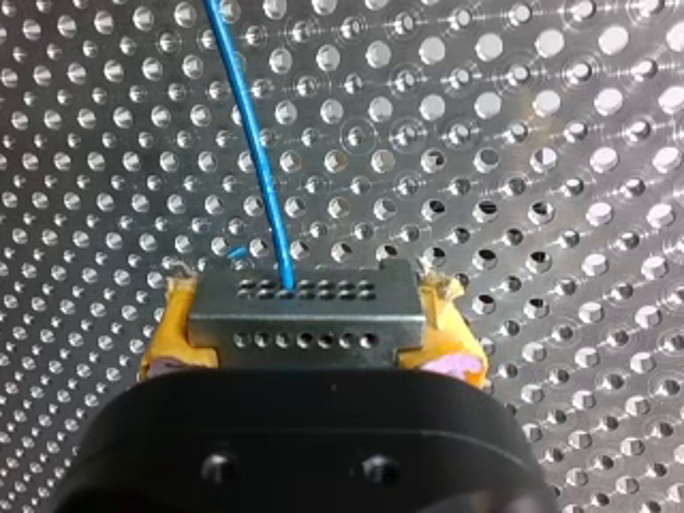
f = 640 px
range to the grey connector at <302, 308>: 12.0 centimetres
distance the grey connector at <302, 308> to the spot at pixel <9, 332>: 31.4 centimetres
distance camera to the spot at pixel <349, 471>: 7.4 centimetres
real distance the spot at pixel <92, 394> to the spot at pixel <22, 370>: 5.0 centimetres
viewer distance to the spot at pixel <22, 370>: 37.7 centimetres
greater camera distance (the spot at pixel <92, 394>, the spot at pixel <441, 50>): the spot at pixel <92, 394>
